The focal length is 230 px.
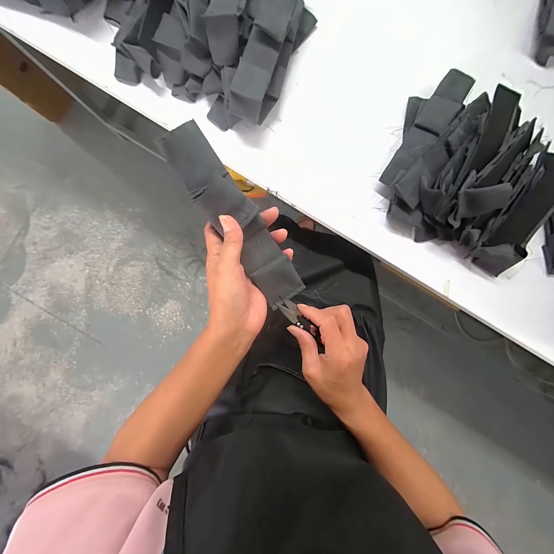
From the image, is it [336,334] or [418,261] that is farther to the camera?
[418,261]

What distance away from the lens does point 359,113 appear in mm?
404

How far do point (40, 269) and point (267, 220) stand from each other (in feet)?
5.251

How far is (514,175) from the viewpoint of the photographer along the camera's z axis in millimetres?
345

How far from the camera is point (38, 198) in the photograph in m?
1.238

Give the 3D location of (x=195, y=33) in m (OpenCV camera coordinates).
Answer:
(-0.114, -0.343, 0.329)

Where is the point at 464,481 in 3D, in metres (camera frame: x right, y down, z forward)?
(0.948, 1.031, 1.183)

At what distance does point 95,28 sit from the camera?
1.275 ft

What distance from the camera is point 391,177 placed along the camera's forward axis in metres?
0.357

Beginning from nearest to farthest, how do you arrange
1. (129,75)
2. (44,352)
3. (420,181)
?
(420,181) → (129,75) → (44,352)

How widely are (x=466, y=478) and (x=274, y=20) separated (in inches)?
74.16

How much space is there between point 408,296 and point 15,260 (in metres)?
2.022

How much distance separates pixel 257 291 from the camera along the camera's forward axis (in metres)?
0.254

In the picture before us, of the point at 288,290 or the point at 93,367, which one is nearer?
the point at 288,290

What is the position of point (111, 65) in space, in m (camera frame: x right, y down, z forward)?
(-0.270, -0.345, 0.382)

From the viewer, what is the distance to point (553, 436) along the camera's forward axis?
112.4 centimetres

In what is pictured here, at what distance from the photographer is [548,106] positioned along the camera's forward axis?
1.333 feet

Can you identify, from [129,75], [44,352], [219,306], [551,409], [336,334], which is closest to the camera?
[219,306]

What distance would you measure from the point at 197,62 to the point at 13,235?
154.8 centimetres

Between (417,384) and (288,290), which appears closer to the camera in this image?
(288,290)

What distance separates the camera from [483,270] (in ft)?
1.264

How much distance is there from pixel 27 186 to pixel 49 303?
60.7 centimetres

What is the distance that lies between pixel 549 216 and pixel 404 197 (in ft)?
0.806
